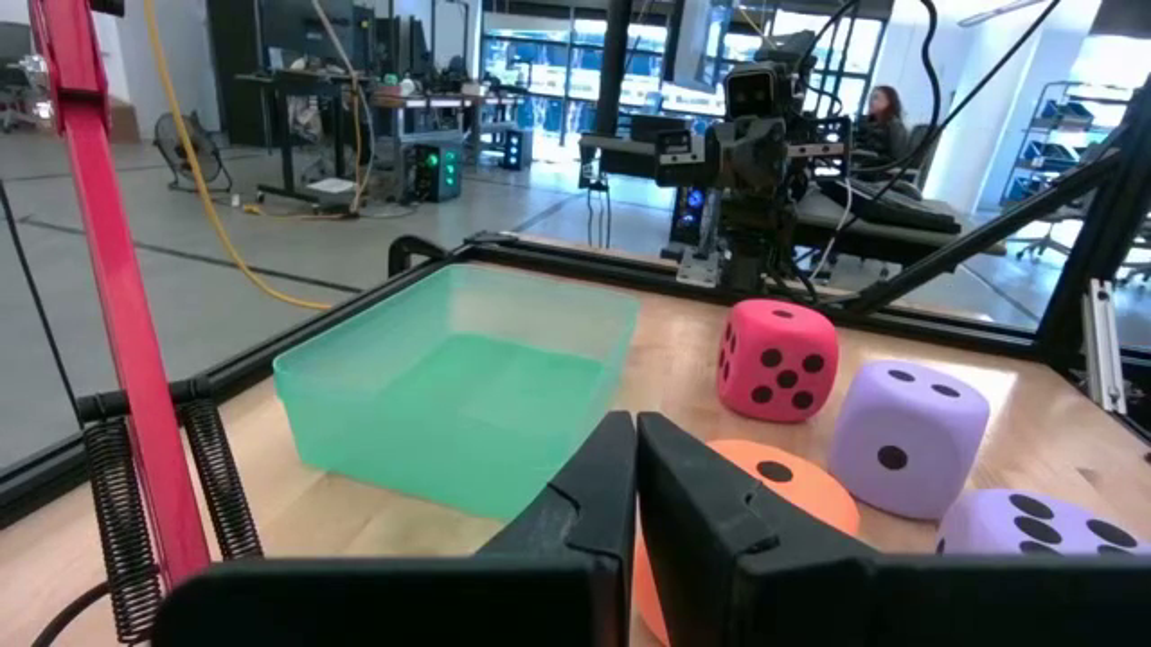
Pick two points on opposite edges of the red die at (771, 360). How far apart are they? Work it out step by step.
Physical size ≈ 9.4 cm
Opposite edges: (720, 351), (835, 371)
Size in the image = √((835 - 720)² + (371 - 351)²) = 117 px
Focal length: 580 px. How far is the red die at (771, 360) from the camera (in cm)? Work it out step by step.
Distance from the camera = focal length · physical size / size in the image = 580 · 9.4 / 117 = 46.6 cm
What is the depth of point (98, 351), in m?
2.075
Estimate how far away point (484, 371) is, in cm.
51.4
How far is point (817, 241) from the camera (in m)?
1.158
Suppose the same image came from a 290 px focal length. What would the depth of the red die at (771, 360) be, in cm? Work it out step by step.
Distance from the camera = focal length · physical size / size in the image = 290 · 9.4 / 117 = 23.3 cm
